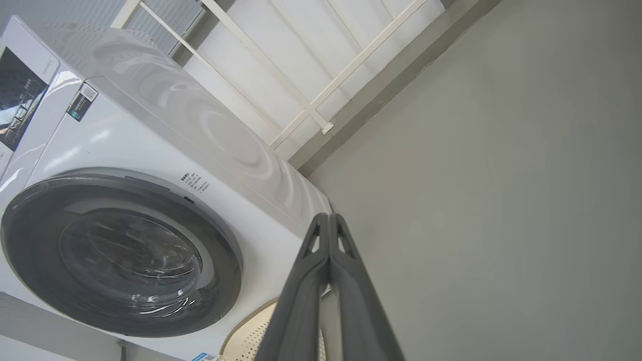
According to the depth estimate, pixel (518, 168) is 50.9 centimeters from the camera.
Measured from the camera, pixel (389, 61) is 124.4 centimeters away.
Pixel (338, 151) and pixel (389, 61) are 52.9 centimeters apart.
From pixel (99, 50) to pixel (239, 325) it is 68.3 centimeters.
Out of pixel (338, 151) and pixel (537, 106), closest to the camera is pixel (537, 106).
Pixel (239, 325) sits 64.3 centimeters from the camera.
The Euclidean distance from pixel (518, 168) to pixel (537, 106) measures 19.4 centimeters.
